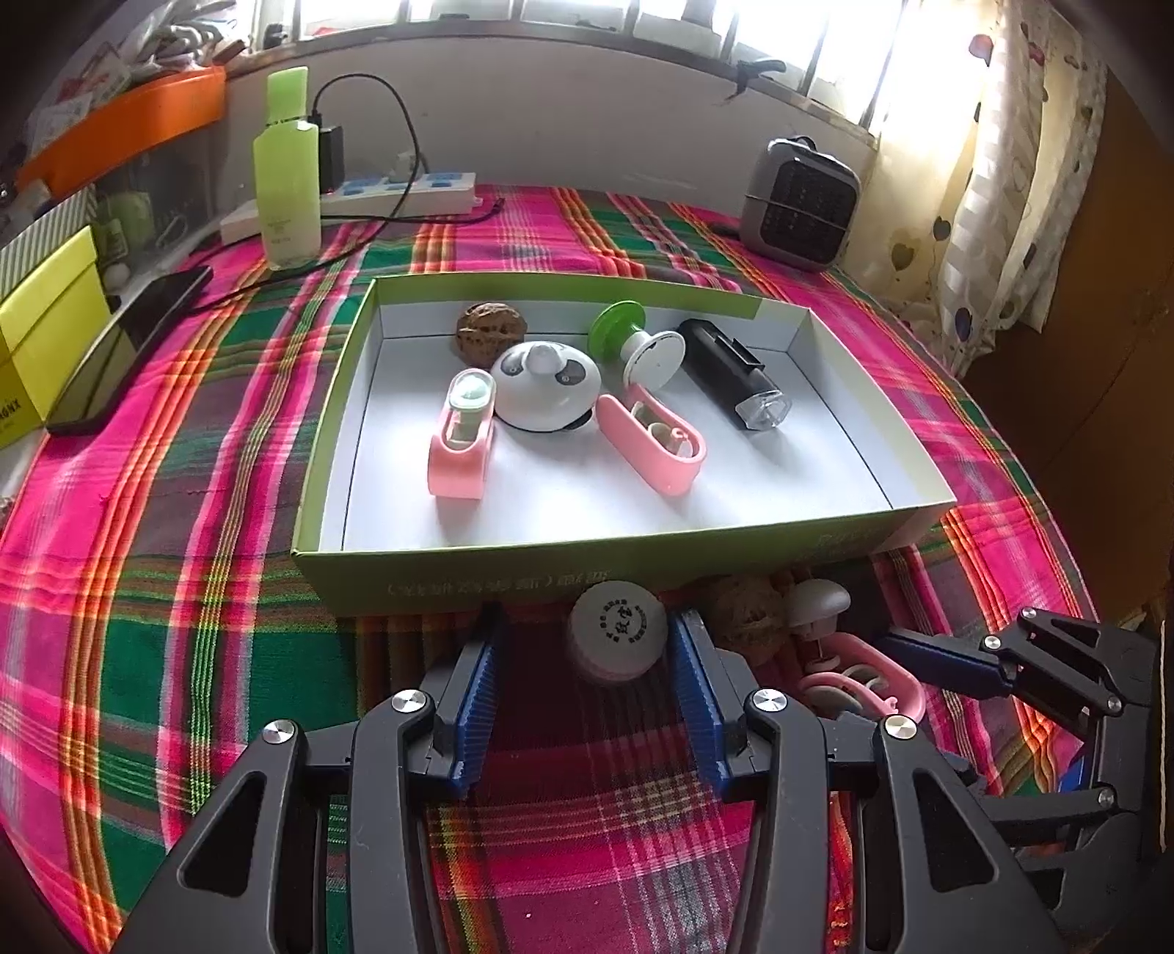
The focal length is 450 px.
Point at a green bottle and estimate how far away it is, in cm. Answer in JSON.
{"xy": [287, 199], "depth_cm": 20.3}
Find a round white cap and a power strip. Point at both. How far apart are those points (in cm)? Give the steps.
Round white cap: pixel (618, 632), depth ≈ 11.6 cm
Power strip: pixel (392, 192), depth ≈ 29.7 cm
Offset in the image plane ≈ 34.7 cm
Depth offset = 29.7 − 11.6 = 18.1 cm
Distance = √(offset in the image plane² + depth offset²) = √(34.7² + 18.1²) = 39.1 cm
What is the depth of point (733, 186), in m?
0.516
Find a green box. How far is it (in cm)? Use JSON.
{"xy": [514, 566], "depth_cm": 10.8}
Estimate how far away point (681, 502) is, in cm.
16.5
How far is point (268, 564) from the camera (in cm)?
12.2
